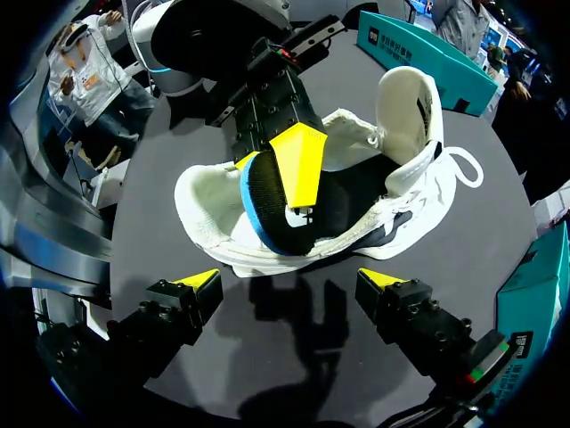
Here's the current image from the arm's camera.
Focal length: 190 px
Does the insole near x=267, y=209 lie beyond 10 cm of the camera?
no
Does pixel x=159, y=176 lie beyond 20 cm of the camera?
yes
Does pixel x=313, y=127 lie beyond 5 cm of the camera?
yes
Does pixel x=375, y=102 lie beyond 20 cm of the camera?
yes
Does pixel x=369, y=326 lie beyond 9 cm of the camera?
yes
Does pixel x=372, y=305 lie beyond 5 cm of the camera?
yes
